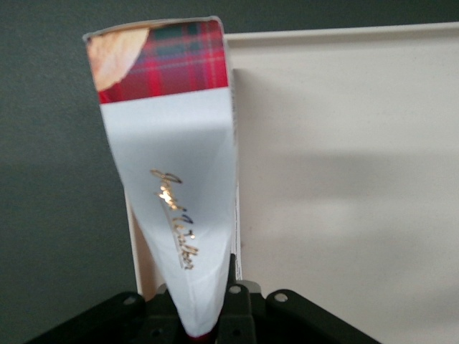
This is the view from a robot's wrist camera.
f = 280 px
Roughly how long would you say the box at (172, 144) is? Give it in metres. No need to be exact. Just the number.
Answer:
0.10
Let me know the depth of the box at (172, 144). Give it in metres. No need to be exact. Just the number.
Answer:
0.08
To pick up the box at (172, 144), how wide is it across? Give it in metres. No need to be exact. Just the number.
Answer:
0.04
